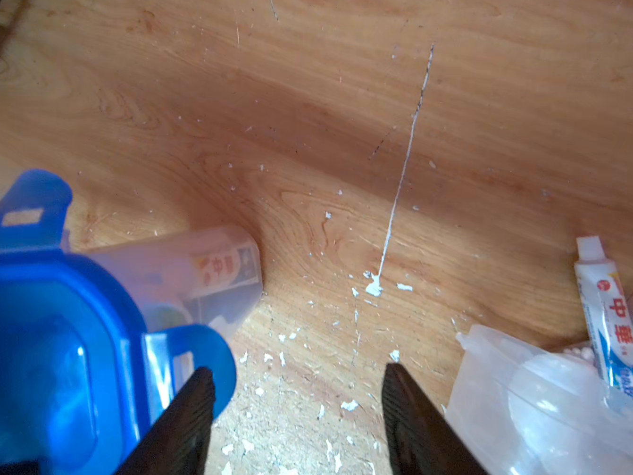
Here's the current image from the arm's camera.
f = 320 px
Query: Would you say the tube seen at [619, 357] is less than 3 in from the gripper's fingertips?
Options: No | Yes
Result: No
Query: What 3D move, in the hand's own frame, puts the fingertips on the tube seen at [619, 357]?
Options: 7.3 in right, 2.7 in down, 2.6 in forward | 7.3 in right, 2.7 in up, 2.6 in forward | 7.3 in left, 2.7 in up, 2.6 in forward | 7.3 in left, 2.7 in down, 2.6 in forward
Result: 7.3 in right, 2.7 in down, 2.6 in forward
